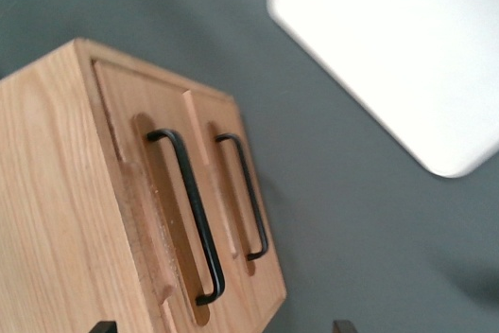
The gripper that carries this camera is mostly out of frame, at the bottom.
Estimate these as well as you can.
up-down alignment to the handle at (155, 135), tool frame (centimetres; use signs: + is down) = -9
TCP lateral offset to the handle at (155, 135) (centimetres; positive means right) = -7
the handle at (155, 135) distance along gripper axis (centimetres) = 19
